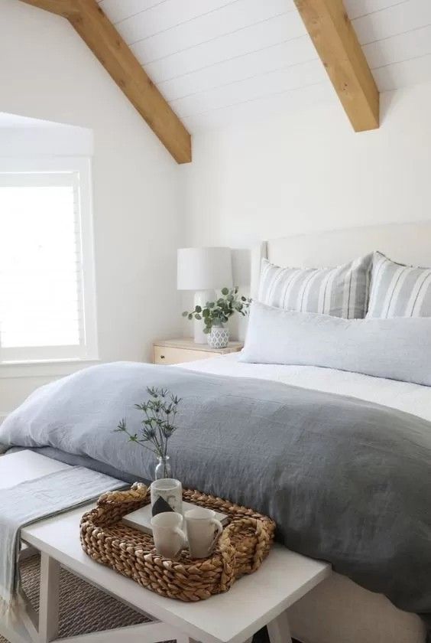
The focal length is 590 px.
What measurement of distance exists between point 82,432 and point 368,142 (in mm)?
2279

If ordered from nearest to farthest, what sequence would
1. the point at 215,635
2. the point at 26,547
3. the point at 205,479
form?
the point at 215,635 → the point at 205,479 → the point at 26,547

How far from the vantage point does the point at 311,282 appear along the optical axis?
2918 mm

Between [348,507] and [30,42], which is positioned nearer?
[348,507]

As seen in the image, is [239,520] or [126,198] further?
[126,198]

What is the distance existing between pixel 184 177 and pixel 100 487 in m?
3.02

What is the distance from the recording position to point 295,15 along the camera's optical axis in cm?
303

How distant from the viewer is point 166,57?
3672 mm

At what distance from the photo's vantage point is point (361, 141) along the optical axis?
3.26 meters

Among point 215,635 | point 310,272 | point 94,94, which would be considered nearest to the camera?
point 215,635

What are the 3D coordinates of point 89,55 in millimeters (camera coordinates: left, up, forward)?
(820, 1722, 3812)

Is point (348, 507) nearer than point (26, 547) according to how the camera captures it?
Yes

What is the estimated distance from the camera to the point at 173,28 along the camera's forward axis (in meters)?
3.45

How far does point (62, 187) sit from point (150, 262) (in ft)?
2.62

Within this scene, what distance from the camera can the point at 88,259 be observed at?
398 centimetres

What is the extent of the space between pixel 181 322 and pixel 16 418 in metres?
2.32

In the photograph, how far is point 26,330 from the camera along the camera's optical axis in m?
3.87

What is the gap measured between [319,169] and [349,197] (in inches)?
10.6

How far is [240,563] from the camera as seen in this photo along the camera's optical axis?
1.24 meters

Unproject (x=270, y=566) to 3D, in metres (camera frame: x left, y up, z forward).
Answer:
(-0.12, -0.54, 1.30)

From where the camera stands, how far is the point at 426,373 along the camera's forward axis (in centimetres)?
221

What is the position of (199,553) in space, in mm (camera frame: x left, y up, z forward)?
(33, -486, 1237)

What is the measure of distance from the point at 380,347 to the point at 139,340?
7.31 feet
